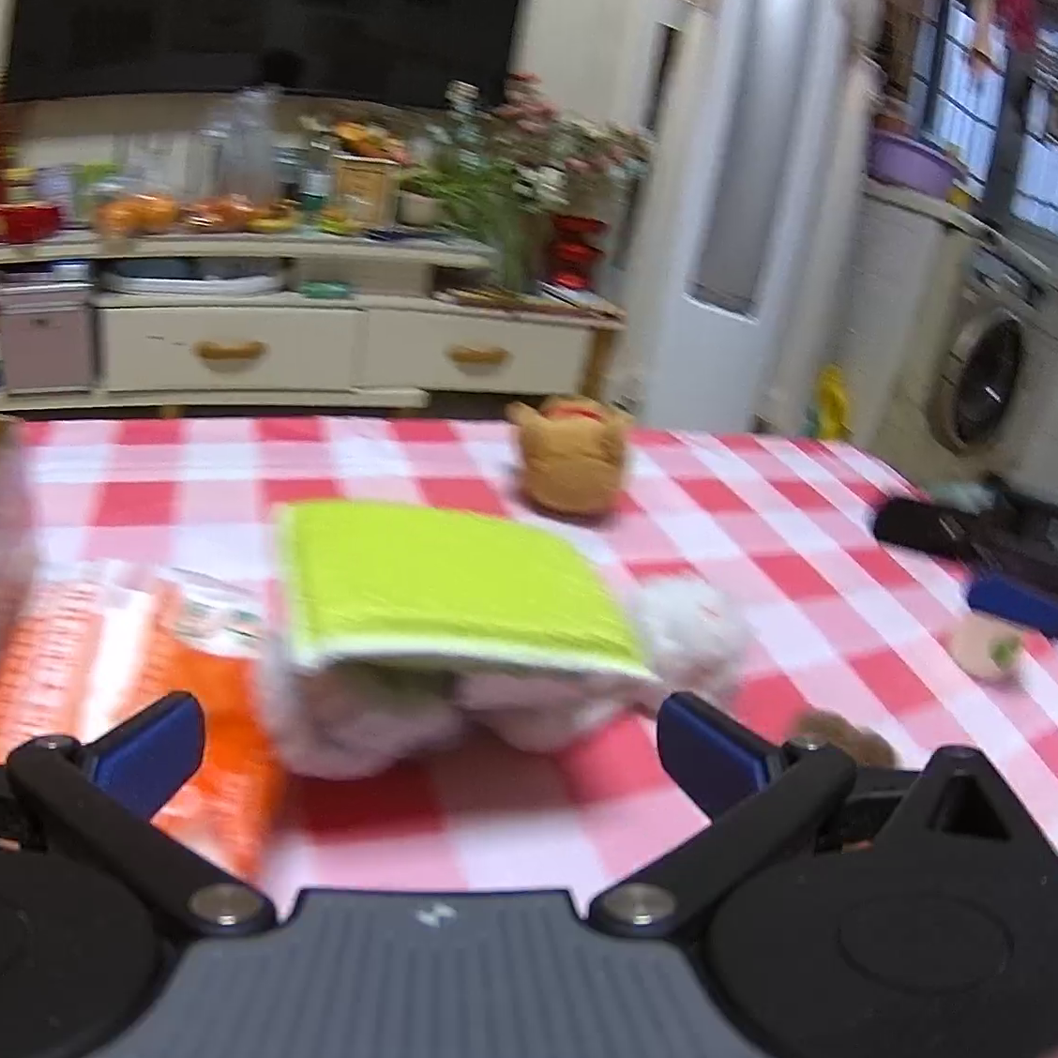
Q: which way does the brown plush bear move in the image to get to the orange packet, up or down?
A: Down.
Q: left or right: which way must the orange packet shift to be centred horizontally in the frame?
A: Right.
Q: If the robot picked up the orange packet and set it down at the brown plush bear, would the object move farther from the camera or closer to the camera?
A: Farther.
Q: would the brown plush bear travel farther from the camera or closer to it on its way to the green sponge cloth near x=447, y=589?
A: Closer.
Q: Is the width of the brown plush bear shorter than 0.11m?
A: Yes.
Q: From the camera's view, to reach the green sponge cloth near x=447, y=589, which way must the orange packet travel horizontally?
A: Right.
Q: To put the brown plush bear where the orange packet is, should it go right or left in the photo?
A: Left.
